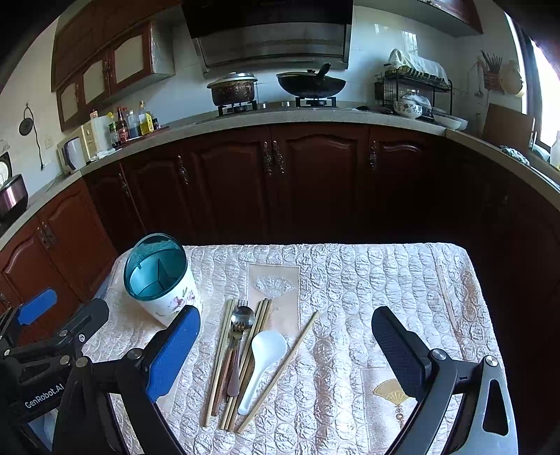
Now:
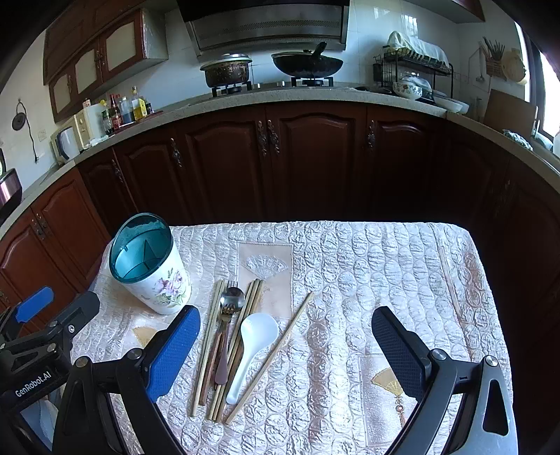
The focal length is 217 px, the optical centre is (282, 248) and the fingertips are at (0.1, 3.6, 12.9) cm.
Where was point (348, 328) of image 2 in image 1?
[352, 344]
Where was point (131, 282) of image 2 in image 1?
[147, 300]
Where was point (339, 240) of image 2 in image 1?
[343, 262]
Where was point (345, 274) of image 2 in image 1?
[348, 294]
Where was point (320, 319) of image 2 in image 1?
[326, 336]
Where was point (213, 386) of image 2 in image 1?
[225, 398]
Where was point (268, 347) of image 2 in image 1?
[278, 362]
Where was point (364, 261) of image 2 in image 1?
[367, 281]
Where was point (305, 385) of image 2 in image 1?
[311, 396]
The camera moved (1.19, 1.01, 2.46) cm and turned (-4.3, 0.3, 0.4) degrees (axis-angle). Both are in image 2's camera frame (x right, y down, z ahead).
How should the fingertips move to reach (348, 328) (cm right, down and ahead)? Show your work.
Match in image 1: (352, 344)
Lens distortion: too large to triangulate
Depth: about 29.4 cm
Right of the camera: about 9.9 cm
Down from the camera: about 11.7 cm
Offset = (right, down, depth) - fingertips = (9.9, 11.7, 29.4) - (0.1, 3.6, 12.9) = (9.8, 8.1, 16.5) cm
Between the fingers? no
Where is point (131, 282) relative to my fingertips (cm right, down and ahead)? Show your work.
Match in image 1: (147, 300)
Lens distortion: too large to triangulate
Depth: about 24.8 cm
Right of the camera: about -21.1 cm
Down from the camera: about 4.8 cm
Offset = (right, down, depth) - fingertips = (-21.1, 4.8, 24.8) - (0.1, 3.6, 12.9) = (-21.2, 1.2, 11.9) cm
Between the fingers? no
